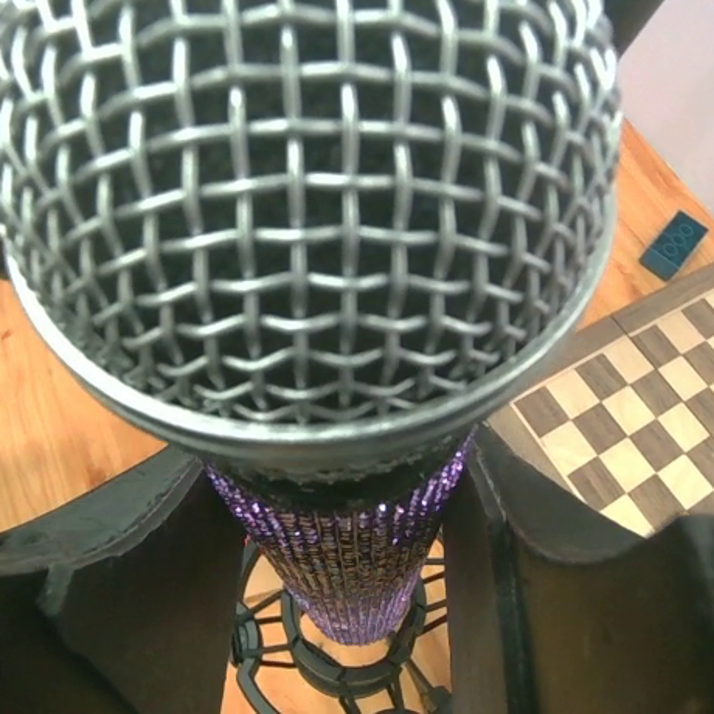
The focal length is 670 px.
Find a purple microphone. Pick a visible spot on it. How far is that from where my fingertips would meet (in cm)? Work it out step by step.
Where the fingertips would meet: at (337, 418), depth ≈ 14.9 cm
Purple microphone: at (300, 148), depth ≈ 5.1 cm
Ahead = object depth - fingertip depth = 5.1 - 14.9 = -9.8 cm
Right of the fingertips ≈ 0.1 cm
Down from the fingertips ≈ -3.3 cm
Straight-line distance = √(ahead² + right² + down²) = √((-9.8)² + 0.1² + (-3.3)²) = 10.3 cm
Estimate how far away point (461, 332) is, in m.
0.061
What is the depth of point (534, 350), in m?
0.068
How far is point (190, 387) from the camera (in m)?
0.062
